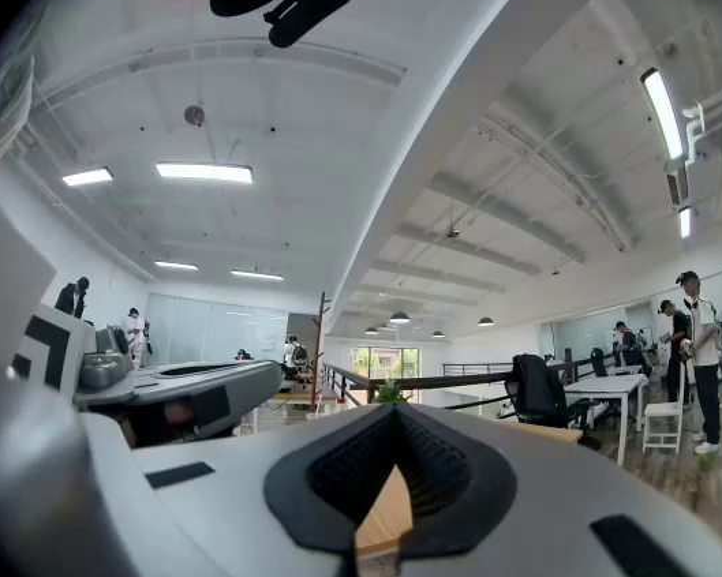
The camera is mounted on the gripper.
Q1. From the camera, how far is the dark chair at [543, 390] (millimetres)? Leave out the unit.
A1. 1201

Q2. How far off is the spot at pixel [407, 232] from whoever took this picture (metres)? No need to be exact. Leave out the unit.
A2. 4.09

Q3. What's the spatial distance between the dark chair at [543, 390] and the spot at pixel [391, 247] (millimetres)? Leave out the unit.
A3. 4098

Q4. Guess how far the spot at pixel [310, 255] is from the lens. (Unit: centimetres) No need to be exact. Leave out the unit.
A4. 540

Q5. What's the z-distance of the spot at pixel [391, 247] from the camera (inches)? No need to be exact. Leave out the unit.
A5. 188

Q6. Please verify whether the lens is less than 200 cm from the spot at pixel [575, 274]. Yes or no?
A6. No.

